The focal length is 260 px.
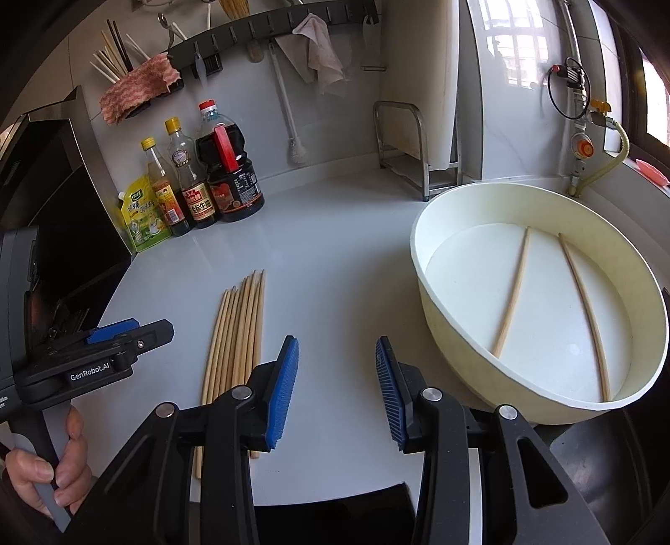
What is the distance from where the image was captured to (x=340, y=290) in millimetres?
293

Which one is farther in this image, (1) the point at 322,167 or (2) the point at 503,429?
(1) the point at 322,167

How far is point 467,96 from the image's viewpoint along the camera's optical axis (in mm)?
284

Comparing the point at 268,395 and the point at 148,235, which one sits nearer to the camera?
the point at 268,395

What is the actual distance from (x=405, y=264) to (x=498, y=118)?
303mm

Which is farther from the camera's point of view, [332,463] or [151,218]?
[151,218]

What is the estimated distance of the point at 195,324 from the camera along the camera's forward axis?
0.294 m

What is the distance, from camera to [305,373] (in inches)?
8.81

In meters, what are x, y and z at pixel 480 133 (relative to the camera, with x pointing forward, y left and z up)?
(0.311, -0.230, 0.242)

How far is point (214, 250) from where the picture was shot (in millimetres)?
426

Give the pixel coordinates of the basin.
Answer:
[544,402]

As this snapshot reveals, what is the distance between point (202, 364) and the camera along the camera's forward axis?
24.7cm

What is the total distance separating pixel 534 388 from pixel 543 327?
0.376 ft

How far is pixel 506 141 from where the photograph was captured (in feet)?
1.043

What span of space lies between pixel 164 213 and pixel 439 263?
0.560 meters

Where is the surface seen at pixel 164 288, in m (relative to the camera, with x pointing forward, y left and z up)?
(0.374, 0.298, -0.004)

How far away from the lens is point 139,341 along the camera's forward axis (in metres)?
0.137

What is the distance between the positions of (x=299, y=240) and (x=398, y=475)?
336 millimetres
